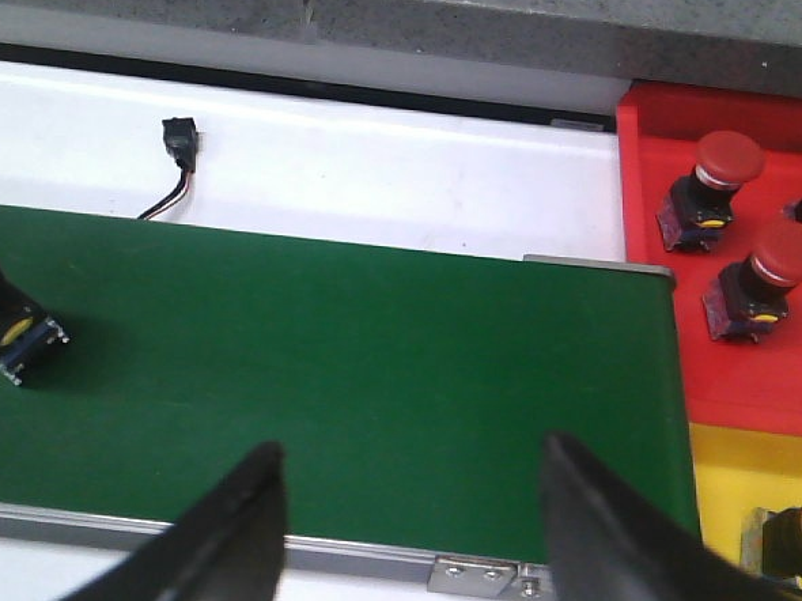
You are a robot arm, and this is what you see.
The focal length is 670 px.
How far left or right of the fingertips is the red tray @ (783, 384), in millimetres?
right by 209 millimetres
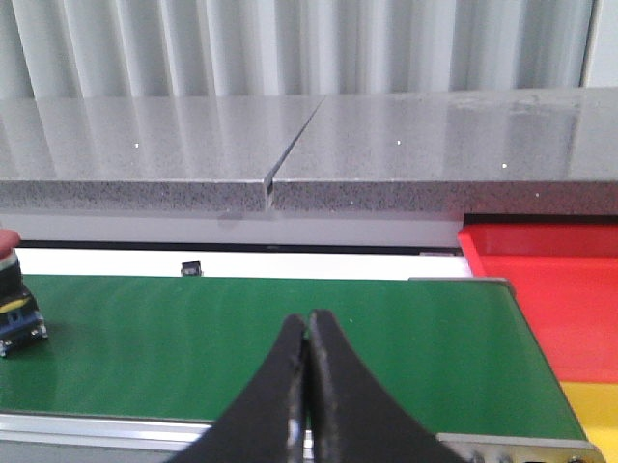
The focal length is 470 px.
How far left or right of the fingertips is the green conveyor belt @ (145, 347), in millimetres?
left by 110 millimetres
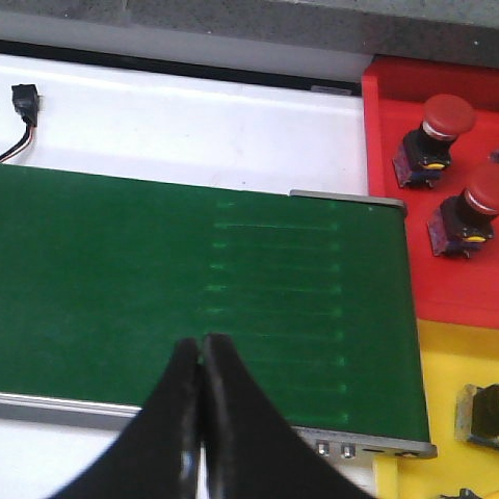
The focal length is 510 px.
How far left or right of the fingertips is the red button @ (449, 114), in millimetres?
right by 174 millimetres
